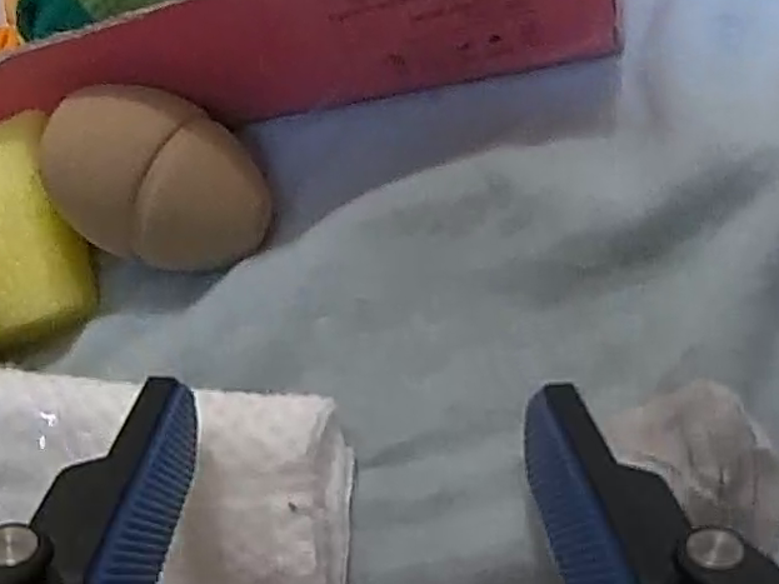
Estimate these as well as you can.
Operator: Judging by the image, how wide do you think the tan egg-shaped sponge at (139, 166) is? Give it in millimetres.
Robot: Roughly 38 millimetres.
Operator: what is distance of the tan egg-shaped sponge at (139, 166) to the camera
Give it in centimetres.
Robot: 16.3 centimetres, roughly.
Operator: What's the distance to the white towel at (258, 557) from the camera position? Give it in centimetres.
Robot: Its depth is about 11.7 centimetres.
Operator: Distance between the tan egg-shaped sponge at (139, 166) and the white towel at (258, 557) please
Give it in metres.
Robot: 0.087 metres or so.
